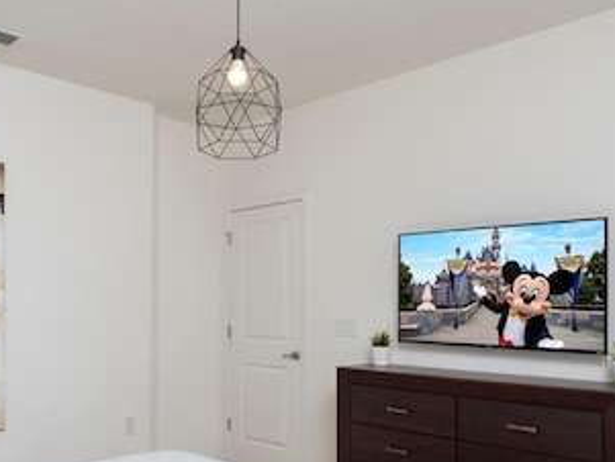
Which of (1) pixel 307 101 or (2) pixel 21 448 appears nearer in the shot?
(2) pixel 21 448

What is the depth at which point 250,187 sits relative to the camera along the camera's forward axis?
5.05 meters

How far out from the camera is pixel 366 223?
4317 millimetres

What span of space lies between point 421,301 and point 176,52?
1.99 metres

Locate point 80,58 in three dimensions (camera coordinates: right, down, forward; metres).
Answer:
(-1.30, -0.98, 3.69)

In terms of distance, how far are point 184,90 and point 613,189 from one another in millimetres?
2519

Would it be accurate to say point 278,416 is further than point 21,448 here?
Yes

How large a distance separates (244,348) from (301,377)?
0.59 metres

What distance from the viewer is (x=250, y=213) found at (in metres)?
5.02

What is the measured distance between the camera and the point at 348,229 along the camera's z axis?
14.4 feet

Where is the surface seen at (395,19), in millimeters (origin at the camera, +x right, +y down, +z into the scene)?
(403, -1023, 3435)

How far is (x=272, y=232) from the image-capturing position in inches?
191

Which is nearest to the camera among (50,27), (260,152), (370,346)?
(50,27)

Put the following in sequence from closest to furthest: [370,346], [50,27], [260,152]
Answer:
1. [50,27]
2. [370,346]
3. [260,152]

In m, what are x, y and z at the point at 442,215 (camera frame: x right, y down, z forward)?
(0.75, -0.07, 3.98)

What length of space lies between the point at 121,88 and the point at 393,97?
1.72 metres

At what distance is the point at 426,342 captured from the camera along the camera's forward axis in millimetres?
3902

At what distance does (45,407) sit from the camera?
147 inches

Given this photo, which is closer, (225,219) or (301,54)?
(301,54)

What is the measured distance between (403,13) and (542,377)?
75.7 inches

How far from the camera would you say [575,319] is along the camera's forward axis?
11.0 feet

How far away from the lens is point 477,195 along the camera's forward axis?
386 cm

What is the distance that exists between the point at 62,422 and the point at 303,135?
2.52 m
